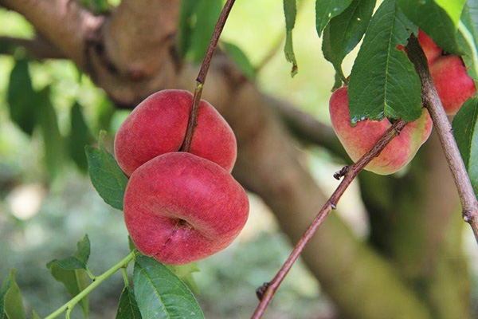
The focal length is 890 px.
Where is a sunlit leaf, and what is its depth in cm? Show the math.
Pixel: (106, 175)
Edge pixels: (99, 134), (120, 210)
Size in pixels = sqrt((120 - 99)^2 + (210 - 134)^2) = 79 px
True size ≈ 4.5 cm
Distance = focal length * true size / size in pixels = 890 * 4.5 / 79 = 50.7 cm
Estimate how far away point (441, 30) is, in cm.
43.4
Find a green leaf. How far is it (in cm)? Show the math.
Pixel: (50, 134)
Edge pixels: (42, 89), (56, 176)
Size in pixels = sqrt((56 - 42)^2 + (176 - 89)^2) = 88 px
True size ≈ 8.7 cm
Distance = focal length * true size / size in pixels = 890 * 8.7 / 88 = 88.0 cm
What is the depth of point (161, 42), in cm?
71.6
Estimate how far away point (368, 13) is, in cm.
47.7
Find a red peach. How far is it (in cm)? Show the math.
Pixel: (183, 208)
Edge pixels: (124, 206), (247, 210)
Size in pixels = sqrt((247 - 124)^2 + (210 - 206)^2) = 123 px
True size ≈ 6.5 cm
Distance = focal length * true size / size in pixels = 890 * 6.5 / 123 = 47.0 cm
